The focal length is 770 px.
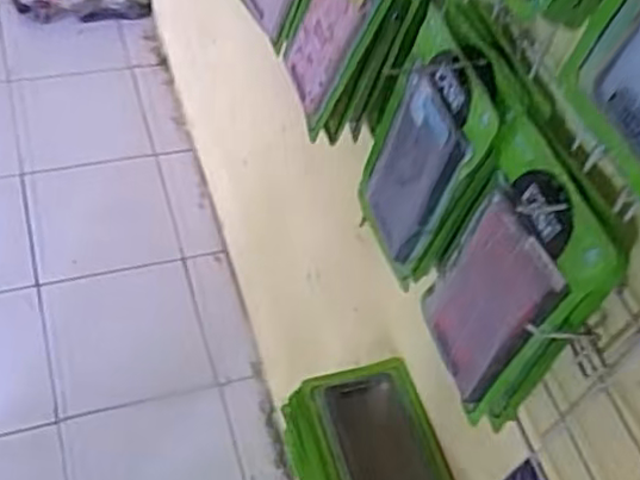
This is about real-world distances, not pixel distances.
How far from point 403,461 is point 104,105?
1.29m

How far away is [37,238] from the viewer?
155.6cm

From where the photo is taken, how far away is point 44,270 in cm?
152.1

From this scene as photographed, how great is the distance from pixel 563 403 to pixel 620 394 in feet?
0.27

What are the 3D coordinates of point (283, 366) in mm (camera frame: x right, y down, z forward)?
(-71, 243, 1479)

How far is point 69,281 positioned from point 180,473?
0.44 meters

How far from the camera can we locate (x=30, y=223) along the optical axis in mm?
1585

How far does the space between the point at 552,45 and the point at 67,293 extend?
4.045ft

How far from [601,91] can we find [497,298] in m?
0.20

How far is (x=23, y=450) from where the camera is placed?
1323 millimetres

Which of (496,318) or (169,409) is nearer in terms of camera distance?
(496,318)

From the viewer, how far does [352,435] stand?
74.7 centimetres

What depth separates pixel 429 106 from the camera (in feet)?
1.77

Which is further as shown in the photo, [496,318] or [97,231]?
[97,231]

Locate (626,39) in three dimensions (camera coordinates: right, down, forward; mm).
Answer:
(129, -84, 325)

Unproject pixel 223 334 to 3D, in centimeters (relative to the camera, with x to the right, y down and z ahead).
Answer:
(-19.1, 18.7, 151.9)

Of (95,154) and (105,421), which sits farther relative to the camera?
(95,154)

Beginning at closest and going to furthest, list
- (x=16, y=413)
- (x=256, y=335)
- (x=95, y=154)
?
(x=16, y=413) < (x=256, y=335) < (x=95, y=154)

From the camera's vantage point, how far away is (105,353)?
1.46 m

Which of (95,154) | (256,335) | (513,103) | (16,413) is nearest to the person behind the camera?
(513,103)

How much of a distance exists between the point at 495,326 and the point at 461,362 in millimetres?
52

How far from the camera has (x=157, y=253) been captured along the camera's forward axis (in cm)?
156.6

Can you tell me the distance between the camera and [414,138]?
0.56m
